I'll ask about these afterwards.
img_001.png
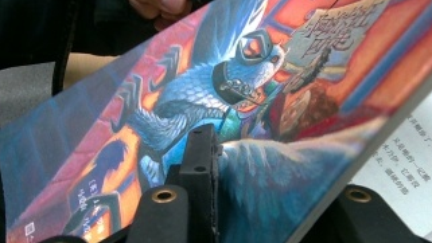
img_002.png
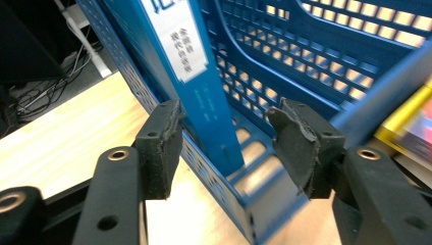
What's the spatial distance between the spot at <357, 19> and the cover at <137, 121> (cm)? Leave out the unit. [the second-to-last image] 9.7
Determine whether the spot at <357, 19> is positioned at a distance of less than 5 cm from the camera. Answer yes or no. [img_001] No.
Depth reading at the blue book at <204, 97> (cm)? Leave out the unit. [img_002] 13.7
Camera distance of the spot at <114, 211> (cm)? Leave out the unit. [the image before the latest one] 10.5
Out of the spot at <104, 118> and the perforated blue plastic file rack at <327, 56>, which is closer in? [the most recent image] perforated blue plastic file rack at <327, 56>
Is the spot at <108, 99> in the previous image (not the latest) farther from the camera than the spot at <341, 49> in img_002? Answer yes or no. No.
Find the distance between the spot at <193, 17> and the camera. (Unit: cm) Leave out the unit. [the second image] 10.5
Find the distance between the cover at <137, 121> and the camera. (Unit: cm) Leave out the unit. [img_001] 13.5
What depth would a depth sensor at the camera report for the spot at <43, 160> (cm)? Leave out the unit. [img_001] 14.5
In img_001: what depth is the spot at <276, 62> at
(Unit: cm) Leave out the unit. 9.3
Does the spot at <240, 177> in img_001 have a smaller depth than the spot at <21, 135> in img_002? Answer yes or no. Yes.
